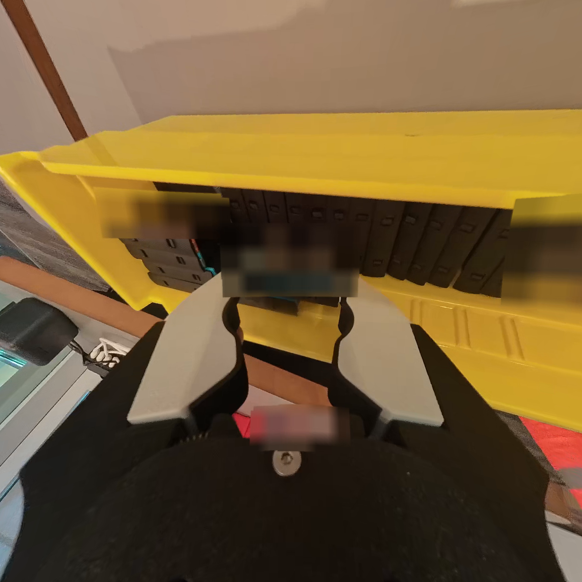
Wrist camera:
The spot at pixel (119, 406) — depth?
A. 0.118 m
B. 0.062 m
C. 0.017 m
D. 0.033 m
B
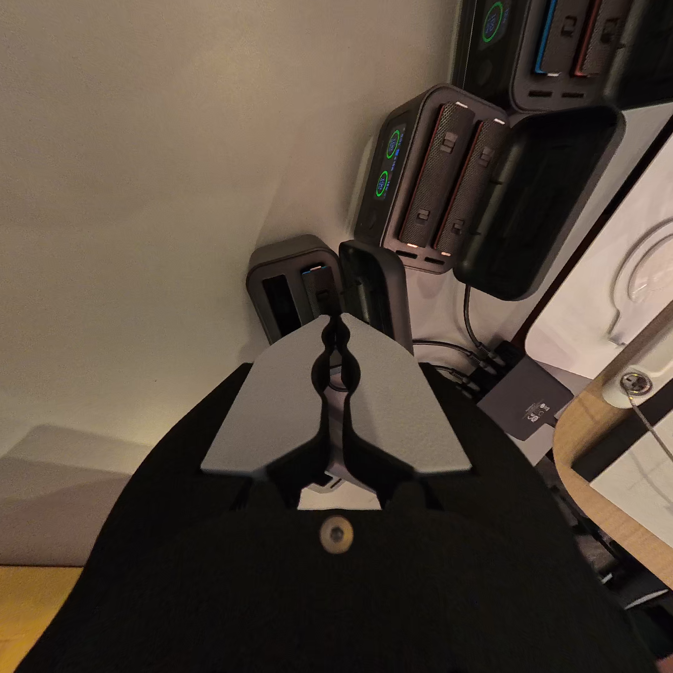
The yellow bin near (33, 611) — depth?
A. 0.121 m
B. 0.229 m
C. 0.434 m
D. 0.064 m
B
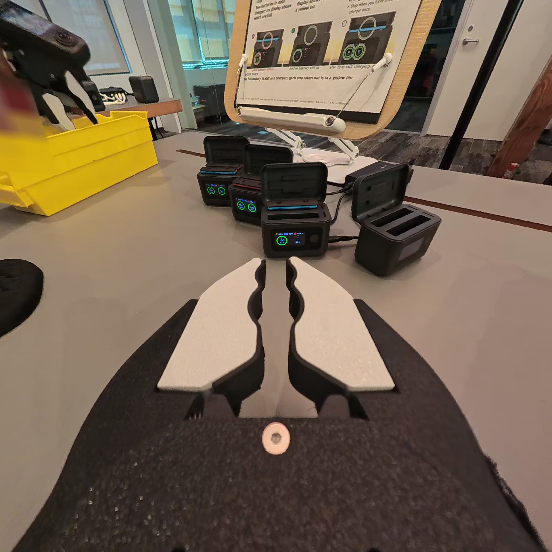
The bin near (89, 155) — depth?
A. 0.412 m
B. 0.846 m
A
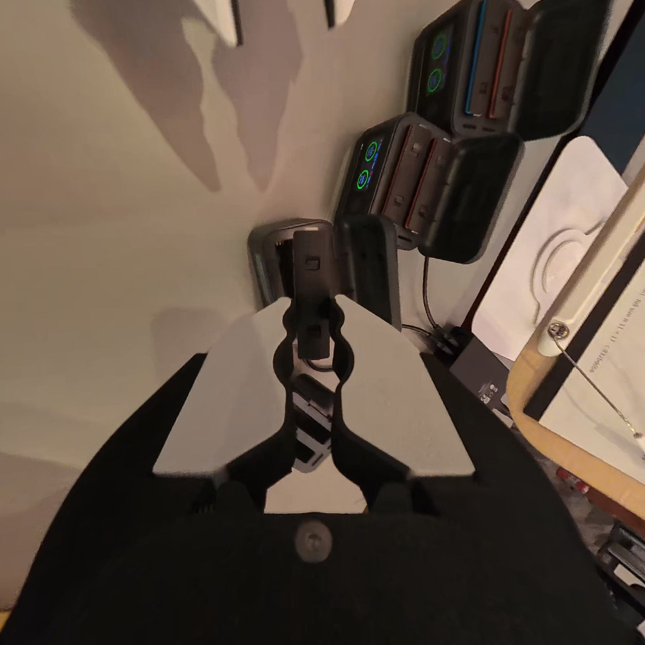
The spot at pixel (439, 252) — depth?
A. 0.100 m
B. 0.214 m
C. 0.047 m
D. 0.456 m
B
